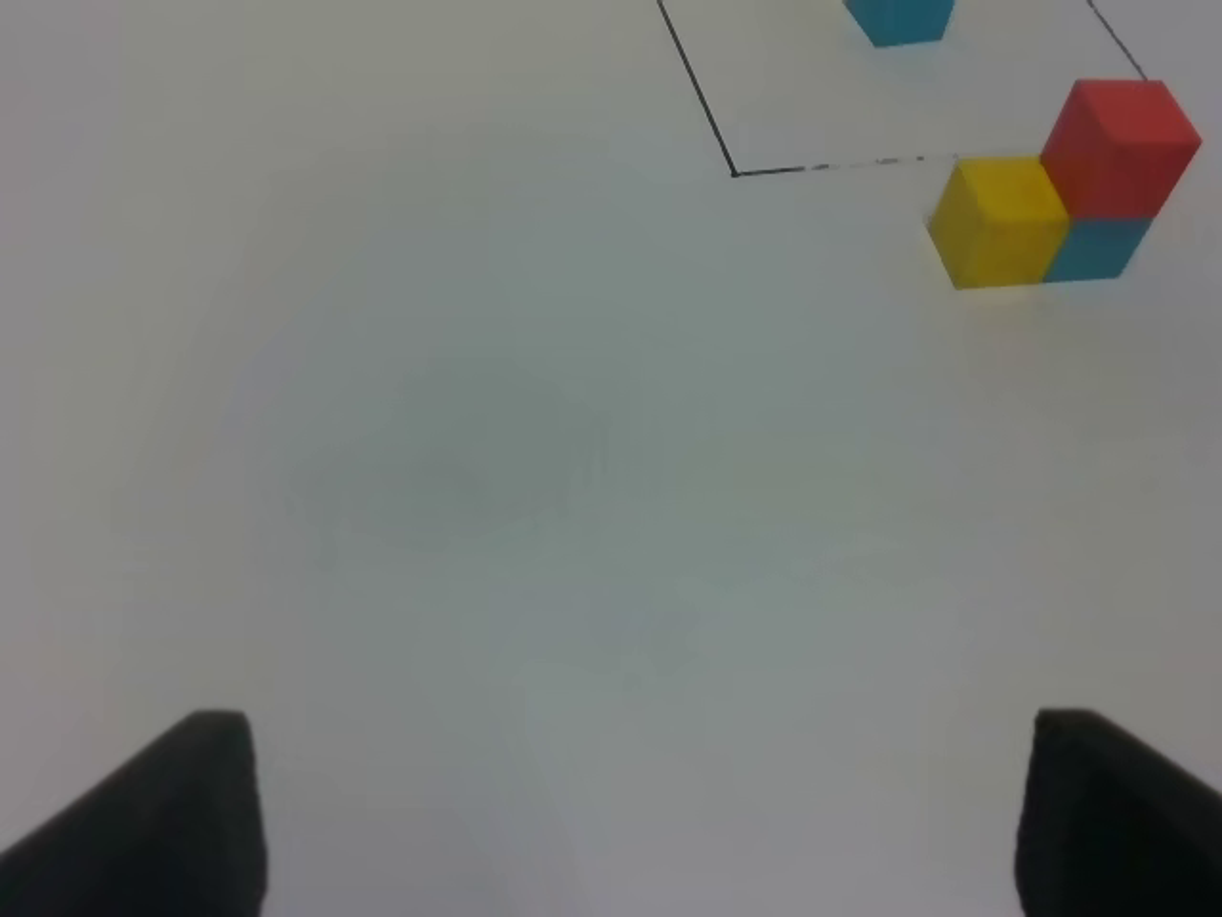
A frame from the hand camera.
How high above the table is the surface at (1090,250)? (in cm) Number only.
1.5
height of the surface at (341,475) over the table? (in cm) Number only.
0.0
